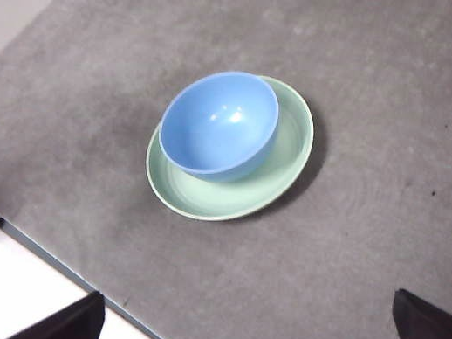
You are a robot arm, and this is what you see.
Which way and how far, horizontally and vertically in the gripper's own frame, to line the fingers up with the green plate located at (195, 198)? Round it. 6cm to the left / 8cm down
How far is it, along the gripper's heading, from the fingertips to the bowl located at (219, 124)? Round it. 38cm
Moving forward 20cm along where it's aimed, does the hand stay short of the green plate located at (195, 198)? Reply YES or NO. YES
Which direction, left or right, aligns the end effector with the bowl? left
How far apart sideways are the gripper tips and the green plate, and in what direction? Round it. 6cm to the left
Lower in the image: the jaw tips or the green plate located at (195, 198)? the jaw tips
